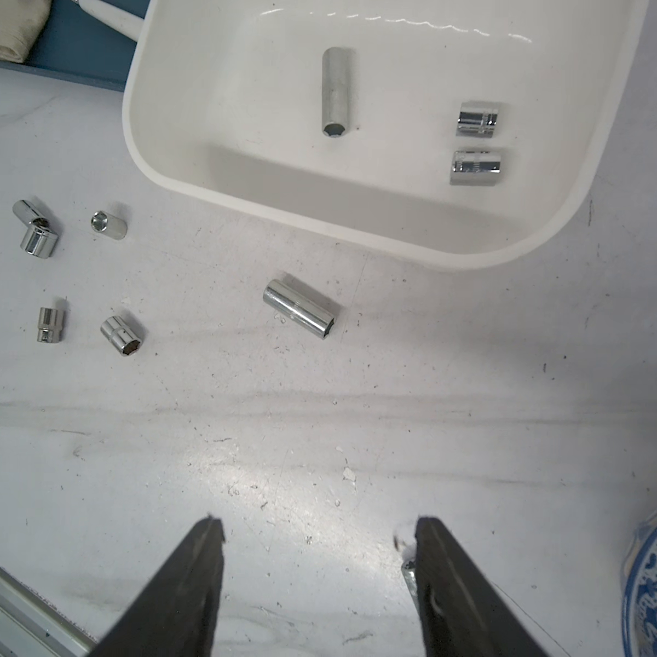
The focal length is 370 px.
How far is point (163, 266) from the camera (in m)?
0.277
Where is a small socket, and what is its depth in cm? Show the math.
Position in the image: (115, 329)
Endpoints: (106, 320), (135, 351)
Span in the image = sqrt((135 - 106)**2 + (351 - 320)**2) = 42 px
Physical span ~ 3.0 cm
Distance = focal length * physical span / span in the image = 370 * 3.0 / 42 = 26.4 cm
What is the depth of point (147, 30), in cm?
21.8
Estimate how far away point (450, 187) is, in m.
0.226
